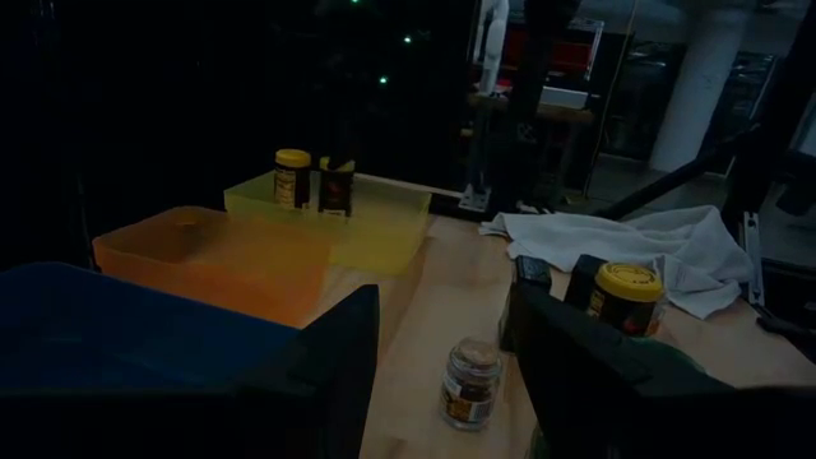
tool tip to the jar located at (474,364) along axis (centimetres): 15.6
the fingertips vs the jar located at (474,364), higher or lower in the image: higher
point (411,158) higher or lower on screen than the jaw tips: higher
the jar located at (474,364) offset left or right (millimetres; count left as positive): -36
